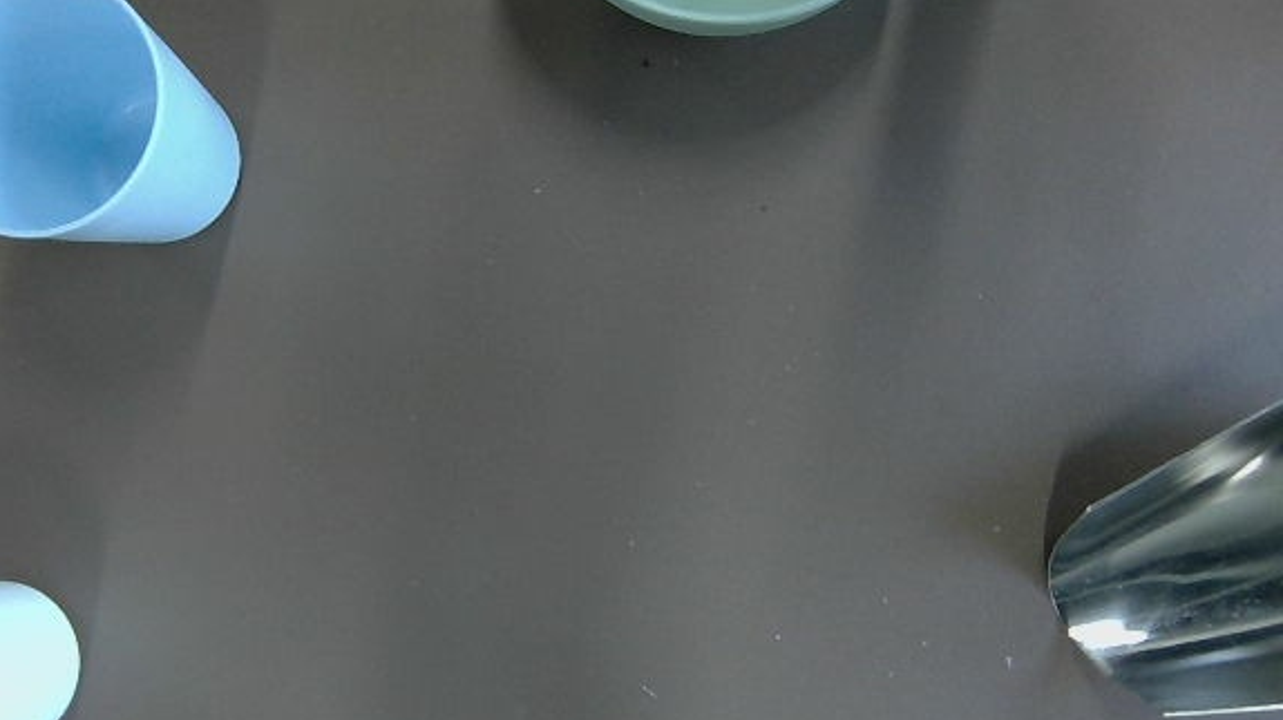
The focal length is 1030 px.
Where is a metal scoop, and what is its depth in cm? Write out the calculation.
Position in the image: (1183, 582)
Opposite edges: (1164, 463), (1164, 714)
Apparent size = 714 - 463 = 251 px
Real size ≈ 8.3 cm
Depth = focal length × real size / apparent size = 1030 × 8.3 / 251 = 34.1 cm
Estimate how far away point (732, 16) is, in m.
0.314
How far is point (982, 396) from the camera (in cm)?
35.6
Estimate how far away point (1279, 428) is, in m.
0.318
